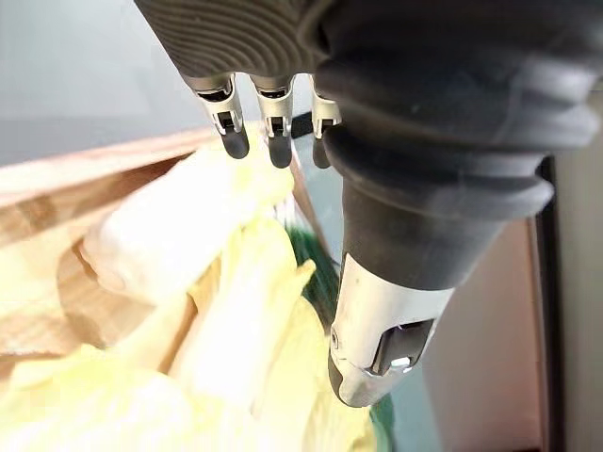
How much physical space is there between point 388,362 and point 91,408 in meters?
0.173

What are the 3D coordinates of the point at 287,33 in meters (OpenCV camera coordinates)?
(-0.005, -0.047, 0.068)

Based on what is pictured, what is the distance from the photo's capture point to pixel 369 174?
0.200ft

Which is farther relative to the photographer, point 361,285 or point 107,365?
point 107,365

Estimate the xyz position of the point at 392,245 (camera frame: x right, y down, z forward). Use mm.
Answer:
(21, 3, 72)

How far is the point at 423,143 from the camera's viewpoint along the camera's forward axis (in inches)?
2.15

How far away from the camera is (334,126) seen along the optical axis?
70mm

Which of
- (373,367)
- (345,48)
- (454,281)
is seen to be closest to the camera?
(345,48)

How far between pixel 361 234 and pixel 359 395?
0.235 ft

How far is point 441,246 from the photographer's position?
0.068m

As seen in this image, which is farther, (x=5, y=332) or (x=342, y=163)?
(x=5, y=332)

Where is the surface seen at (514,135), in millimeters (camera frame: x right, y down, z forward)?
(35, -17, 49)

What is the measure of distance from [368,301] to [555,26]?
6.9cm

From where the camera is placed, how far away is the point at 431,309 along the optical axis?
0.272 feet

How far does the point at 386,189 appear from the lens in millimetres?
61

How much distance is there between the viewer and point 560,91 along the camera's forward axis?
0.047m

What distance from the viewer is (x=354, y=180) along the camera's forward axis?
0.065 meters

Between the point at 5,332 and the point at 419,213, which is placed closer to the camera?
the point at 419,213

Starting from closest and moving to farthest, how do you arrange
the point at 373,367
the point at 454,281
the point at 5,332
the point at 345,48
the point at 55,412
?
the point at 345,48 < the point at 454,281 < the point at 373,367 < the point at 55,412 < the point at 5,332

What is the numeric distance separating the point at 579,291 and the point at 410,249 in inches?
42.21

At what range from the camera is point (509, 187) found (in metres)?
0.058

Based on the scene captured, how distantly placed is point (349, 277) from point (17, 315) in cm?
24.4

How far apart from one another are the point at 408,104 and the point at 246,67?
0.189 feet
